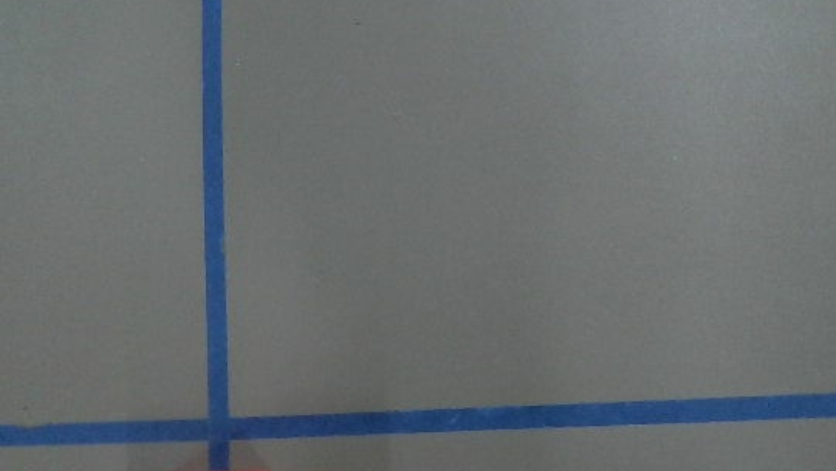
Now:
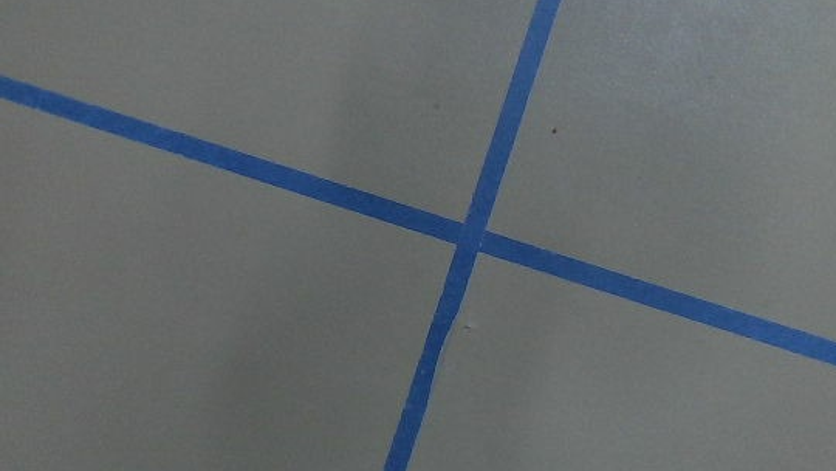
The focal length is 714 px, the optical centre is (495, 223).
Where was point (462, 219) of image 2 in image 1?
out of view
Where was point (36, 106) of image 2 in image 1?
[611, 419]
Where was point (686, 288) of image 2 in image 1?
out of view
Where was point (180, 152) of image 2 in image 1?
[786, 414]
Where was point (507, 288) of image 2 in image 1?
out of view
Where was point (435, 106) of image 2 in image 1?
out of view
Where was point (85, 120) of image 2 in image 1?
[670, 415]
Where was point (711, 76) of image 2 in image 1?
out of view
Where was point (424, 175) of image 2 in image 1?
out of view
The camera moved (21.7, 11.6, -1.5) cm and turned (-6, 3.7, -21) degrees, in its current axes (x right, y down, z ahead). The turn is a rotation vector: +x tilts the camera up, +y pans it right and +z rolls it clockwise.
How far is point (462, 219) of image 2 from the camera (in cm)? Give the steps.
Match in image 1: out of view, so can't triangulate
Depth by eye: about 32.6 cm
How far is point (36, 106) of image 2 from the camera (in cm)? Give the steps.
Match in image 1: (611, 419)
Lens distortion: small
Corrected for the turn = (611, 419) rotated by (6, -3.7, 21) degrees = (501, 361)
Disparity in x = 501 - 36 = 465 px
Pixels from centre = 501 - 495 = 6 px
Depth = (focal length * move right - pixels from centre * move ahead) / disparity = (714 * 21.7 - 6 * (-1.5)) / 465 = (15493.8 - (-9)) / 465 = 15502.8 / 465 = 33.3 cm
